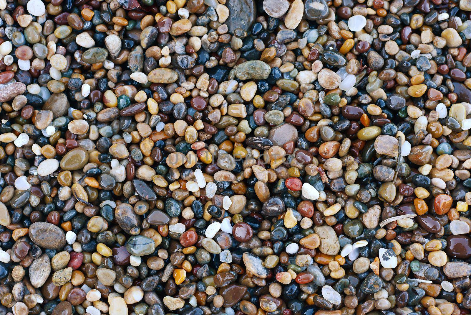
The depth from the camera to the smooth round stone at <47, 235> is 386 millimeters.
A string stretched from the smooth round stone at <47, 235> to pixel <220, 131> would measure 170 millimeters.
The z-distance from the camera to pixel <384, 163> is 396 millimeters.
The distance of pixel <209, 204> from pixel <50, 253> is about 139 millimeters.
